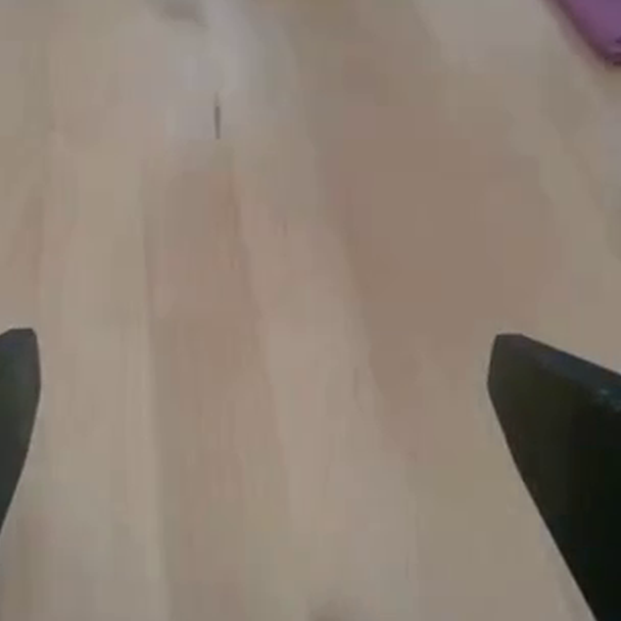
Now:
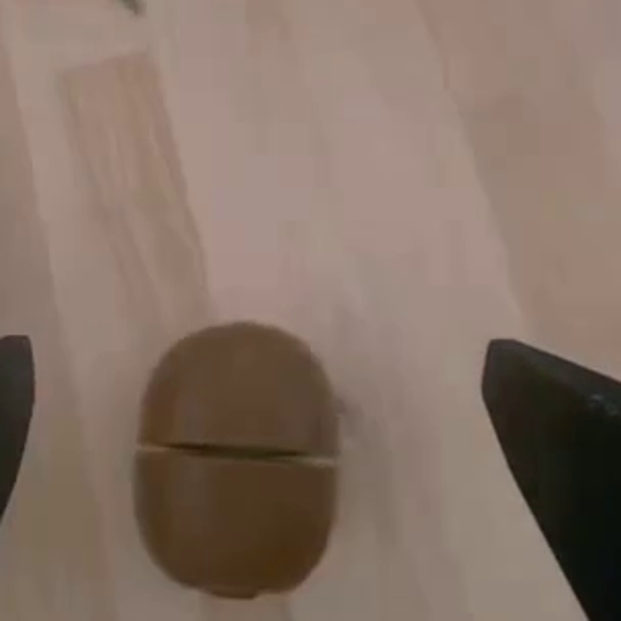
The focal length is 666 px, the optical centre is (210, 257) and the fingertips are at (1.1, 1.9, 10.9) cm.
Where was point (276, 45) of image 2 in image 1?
[29, 260]
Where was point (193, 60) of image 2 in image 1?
out of view
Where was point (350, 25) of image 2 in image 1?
[88, 253]
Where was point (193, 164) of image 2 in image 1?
out of view
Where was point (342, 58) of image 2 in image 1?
[74, 274]
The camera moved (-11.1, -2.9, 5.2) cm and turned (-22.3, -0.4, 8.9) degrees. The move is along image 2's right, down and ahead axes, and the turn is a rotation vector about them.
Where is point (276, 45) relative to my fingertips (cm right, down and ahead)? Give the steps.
Same point in image 1: (29, 260)
Lens distortion: small
With the camera's turn undone = (29, 260) rotated by (22.3, 0.4, -8.9) degrees = (3, 20)
Shift in x = 3 - 276 = -273 px
Pixels from centre = 3 - 210 = -207 px
Depth = (focal length * move right - pixels from centre * move ahead) / shift = (666 * (-11.1) - (-207) * 5.2) / (-273) = (-7392.6 - (-1076.4)) / (-273) = -6316.2 / (-273) = 23.1 cm
Right of the camera = (x - centre x) * depth / focal length = (276 - 210) * 23.1 / 666 = 2.3 cm
Down from the camera = (y - centre y) * depth / focal length = (45 - 257) * 23.1 / 666 = -7.4 cm
Offset = (right, down, depth) - fingertips = (2.3, -7.4, 23.1) - (1.1, 1.9, 10.9) = (1.2, -9.3, 12.2) cm
If I closed now, would that point be between the fingertips? no
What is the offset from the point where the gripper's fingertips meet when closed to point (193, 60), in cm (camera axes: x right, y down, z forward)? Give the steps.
Same point in image 1: out of view, so can't triangulate
Depth: about 22.5 cm
Right of the camera = (x - centre x) * depth / focal length = (193 - 210) * 22.5 / 666 = -0.6 cm
Down from the camera = (y - centre y) * depth / focal length = (60 - 257) * 22.5 / 666 = -6.7 cm
Offset = (right, down, depth) - fingertips = (-0.6, -6.7, 22.5) - (1.1, 1.9, 10.9) = (-1.7, -8.6, 11.6) cm
If I closed now, would that point be between the fingertips? no
